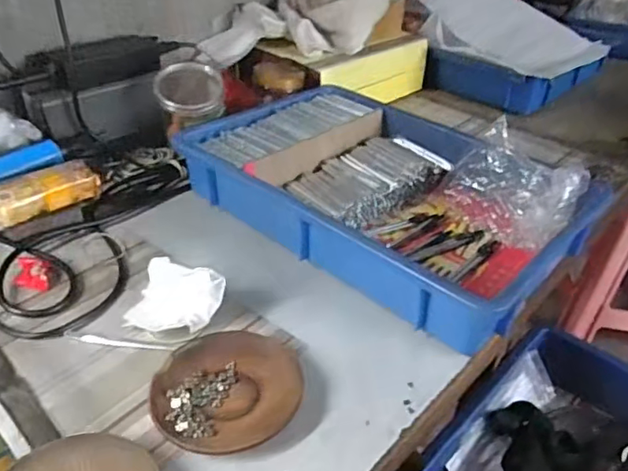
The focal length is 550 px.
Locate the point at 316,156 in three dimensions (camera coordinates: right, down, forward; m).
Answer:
(0.004, -0.099, 0.685)

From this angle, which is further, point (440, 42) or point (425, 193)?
point (440, 42)

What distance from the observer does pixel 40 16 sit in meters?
0.691

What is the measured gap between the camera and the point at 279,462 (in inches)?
15.82

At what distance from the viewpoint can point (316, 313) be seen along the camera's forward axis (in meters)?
0.522

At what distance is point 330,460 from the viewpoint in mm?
405

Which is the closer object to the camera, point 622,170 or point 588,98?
point 622,170

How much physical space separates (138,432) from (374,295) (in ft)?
0.781

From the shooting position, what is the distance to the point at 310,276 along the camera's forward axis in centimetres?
56.6

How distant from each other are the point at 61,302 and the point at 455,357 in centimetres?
37.2

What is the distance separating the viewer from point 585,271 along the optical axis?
1346 mm

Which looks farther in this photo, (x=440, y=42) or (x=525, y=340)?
(x=440, y=42)

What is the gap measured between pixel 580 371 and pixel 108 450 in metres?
0.537

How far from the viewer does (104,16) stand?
77.8 centimetres

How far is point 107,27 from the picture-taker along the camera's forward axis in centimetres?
78.6

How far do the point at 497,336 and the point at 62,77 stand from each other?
1.889 feet

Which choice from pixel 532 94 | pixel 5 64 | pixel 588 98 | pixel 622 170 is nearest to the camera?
pixel 5 64

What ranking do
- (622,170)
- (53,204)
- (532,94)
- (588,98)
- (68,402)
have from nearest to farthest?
(68,402)
(53,204)
(622,170)
(532,94)
(588,98)

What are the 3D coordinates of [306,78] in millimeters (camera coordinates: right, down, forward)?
(-10, -233, 811)

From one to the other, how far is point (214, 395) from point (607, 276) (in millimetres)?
1183

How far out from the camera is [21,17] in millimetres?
676

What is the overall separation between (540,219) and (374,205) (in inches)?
7.50

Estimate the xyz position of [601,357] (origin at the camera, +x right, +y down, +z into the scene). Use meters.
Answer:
(0.345, 0.146, 0.633)
